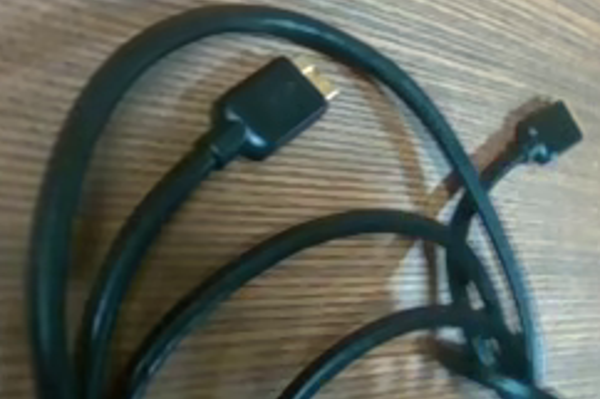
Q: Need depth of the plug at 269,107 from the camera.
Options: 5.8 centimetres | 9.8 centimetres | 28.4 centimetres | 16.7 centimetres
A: 16.7 centimetres
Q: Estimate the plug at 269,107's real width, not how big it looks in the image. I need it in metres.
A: 0.015 metres
